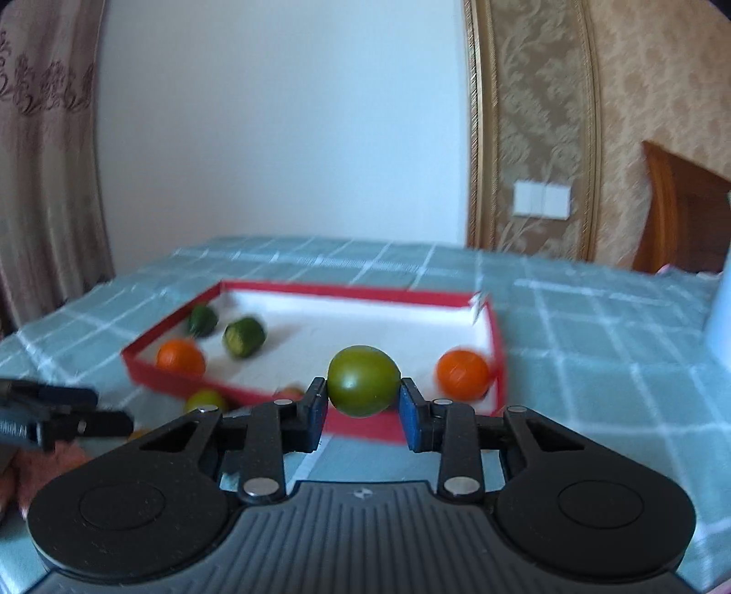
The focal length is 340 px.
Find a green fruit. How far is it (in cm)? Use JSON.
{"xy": [362, 380], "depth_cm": 13.0}
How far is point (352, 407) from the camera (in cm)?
13.2
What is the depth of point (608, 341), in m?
0.32
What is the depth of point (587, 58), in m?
0.63
